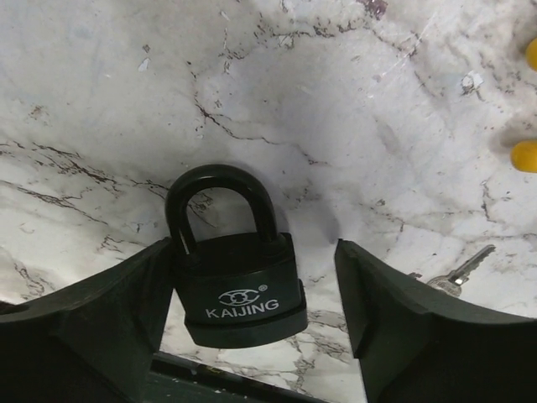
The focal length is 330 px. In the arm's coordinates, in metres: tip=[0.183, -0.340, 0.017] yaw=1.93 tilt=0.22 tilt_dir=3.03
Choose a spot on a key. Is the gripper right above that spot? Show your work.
Key: pixel (450, 283)
Spot straight below the gripper: (256, 247)
Offset right in the picture ~ 0.106 m
Offset up in the picture ~ -0.039 m
Picture right, in the arm's axes = (cos(yaw), sin(yaw)) = (cos(1.93), sin(1.93)) = (-0.352, 0.936)
Picture up, in the arm's axes = (-sin(yaw), cos(yaw)) = (-0.936, -0.352)
Move = offset right * picture right + offset up * picture up = 0.106 * (-0.352, 0.936) + (-0.039) * (-0.936, -0.352) = (-0.001, 0.113) m
New position = tip + move = (0.183, -0.340) + (-0.001, 0.113) = (0.182, -0.227) m
Distance to move = sqrt((-0.001)**2 + 0.113**2) = 0.113 m
Lined up (within 0.02 m)? 0.113 >= 0.02, so no
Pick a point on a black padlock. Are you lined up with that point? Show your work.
Black padlock: pixel (239, 287)
Spot straight below the gripper: (256, 247)
Offset right in the picture ~ -0.008 m
Offset up in the picture ~ 0.000 m
Picture right, in the arm's axes = (cos(yaw), sin(yaw)) = (cos(1.93), sin(1.93)) = (-0.352, 0.936)
Picture up, in the arm's axes = (-sin(yaw), cos(yaw)) = (-0.936, -0.352)
Move = offset right * picture right + offset up * picture up = -0.008 * (-0.352, 0.936) + 0.000 * (-0.936, -0.352) = (0.003, -0.007) m
New position = tip + move = (0.183, -0.340) + (0.003, -0.007) = (0.186, -0.347) m
Distance to move = sqrt(0.003**2 + (-0.007)**2) = 0.008 m
Lined up (within 0.02 m)? 0.008 < 0.02, so yes
